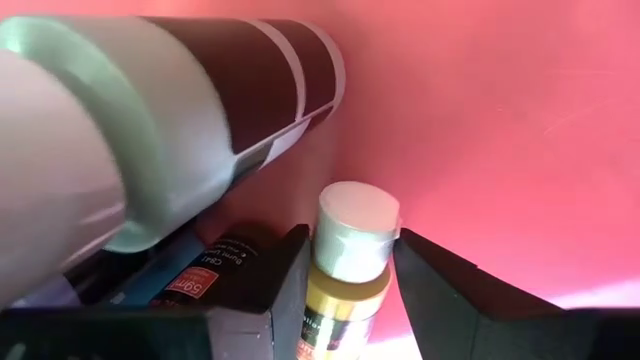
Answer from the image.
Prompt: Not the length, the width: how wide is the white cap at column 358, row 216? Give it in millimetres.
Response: That'd be about 23 mm.

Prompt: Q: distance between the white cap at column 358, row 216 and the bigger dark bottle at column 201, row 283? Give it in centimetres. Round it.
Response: Estimated: 6 cm.

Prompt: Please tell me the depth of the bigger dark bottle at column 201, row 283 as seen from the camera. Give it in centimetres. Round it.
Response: About 11 cm.

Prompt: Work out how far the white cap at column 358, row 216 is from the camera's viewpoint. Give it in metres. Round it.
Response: Somewhere near 0.10 m.

